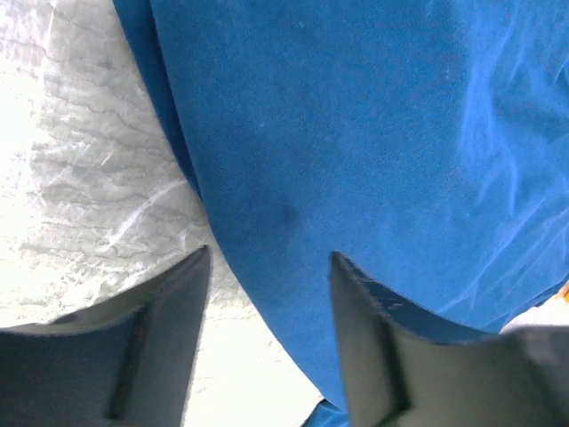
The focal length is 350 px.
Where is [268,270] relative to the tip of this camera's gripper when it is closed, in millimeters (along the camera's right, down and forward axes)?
(-3, 15, 57)

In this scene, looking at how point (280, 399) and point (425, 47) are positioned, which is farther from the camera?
point (280, 399)

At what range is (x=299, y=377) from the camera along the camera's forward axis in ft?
0.940

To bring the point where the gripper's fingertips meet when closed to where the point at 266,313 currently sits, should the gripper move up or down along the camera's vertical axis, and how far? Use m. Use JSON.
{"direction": "down", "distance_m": 0.045}

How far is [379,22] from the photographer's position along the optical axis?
16.8 centimetres

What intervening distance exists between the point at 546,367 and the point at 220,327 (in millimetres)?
203

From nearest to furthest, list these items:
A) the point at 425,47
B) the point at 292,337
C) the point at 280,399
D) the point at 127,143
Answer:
the point at 127,143 < the point at 425,47 < the point at 292,337 < the point at 280,399

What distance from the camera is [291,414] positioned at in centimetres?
31.0

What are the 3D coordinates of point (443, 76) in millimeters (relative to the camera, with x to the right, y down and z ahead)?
(92, -80, 199)

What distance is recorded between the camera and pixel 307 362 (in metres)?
0.268

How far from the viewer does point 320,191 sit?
200 mm

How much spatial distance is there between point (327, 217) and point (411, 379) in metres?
0.158

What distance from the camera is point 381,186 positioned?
0.722 feet

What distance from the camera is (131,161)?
5.69 inches

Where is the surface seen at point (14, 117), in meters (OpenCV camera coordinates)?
(-0.093, -0.034, 0.120)

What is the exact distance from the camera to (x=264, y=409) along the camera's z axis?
0.285m

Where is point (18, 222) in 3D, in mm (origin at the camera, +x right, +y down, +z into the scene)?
(-104, 3, 135)

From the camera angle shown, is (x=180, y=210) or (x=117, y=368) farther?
(x=180, y=210)

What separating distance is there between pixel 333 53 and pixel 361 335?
5.24 inches

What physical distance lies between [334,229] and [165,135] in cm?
11.5

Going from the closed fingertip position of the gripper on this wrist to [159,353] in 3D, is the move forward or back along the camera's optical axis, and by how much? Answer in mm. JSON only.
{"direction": "back", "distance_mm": 61}

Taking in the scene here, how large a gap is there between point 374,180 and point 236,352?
14.5cm

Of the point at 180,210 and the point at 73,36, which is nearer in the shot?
the point at 73,36

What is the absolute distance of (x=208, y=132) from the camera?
152 mm

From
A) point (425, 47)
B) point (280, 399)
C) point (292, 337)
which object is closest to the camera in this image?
point (425, 47)

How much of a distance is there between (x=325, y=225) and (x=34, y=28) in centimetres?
16.1

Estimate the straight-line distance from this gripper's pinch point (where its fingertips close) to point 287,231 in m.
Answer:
0.052
